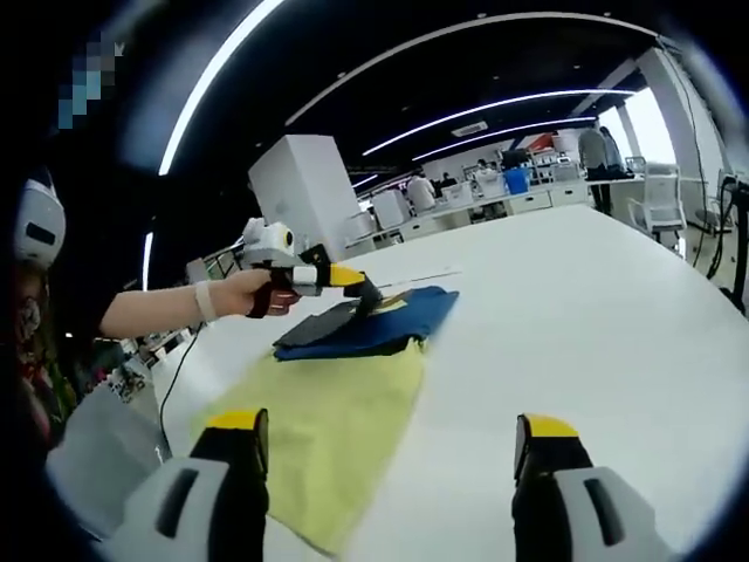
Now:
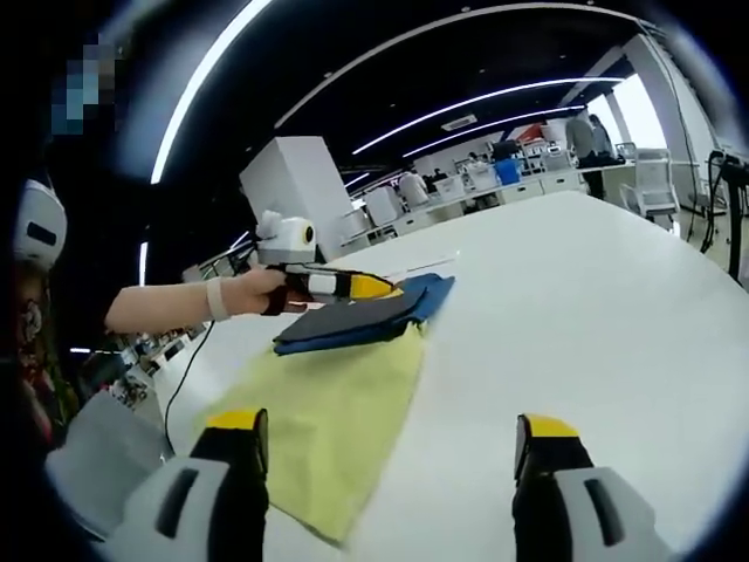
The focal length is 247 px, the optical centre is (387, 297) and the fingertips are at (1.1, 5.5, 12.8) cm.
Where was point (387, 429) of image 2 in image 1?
[385, 445]
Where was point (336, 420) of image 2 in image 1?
[334, 432]
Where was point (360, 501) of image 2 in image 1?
[356, 515]
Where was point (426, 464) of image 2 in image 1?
[423, 481]
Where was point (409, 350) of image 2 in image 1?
[409, 367]
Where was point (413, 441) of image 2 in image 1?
[410, 459]
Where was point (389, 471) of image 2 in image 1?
[385, 487]
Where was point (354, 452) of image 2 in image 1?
[351, 466]
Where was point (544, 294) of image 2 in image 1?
[548, 314]
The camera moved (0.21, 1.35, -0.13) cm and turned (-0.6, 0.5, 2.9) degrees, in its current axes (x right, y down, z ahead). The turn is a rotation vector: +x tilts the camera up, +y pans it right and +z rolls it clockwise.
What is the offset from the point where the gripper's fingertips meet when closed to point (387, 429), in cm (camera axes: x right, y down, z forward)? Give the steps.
Same point in image 1: (385, 445)
Lens distortion: too large to triangulate
Estimated depth ≈ 17.5 cm
Right of the camera ≈ 0.0 cm
Down from the camera ≈ 10.3 cm
Offset = (right, down, depth) - fingertips = (0.0, 10.3, 17.5) - (1.1, 5.5, 12.8) = (-1.1, 4.8, 4.7) cm
Between the fingers? no
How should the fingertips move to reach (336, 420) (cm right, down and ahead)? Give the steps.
Same point in image 1: (334, 432)
Lens distortion: too large to triangulate
Estimated depth ≈ 20.3 cm
Right of the camera ≈ -4.7 cm
Down from the camera ≈ 11.3 cm
Offset = (right, down, depth) - fingertips = (-4.7, 11.3, 20.3) - (1.1, 5.5, 12.8) = (-5.8, 5.8, 7.5) cm
Between the fingers? no
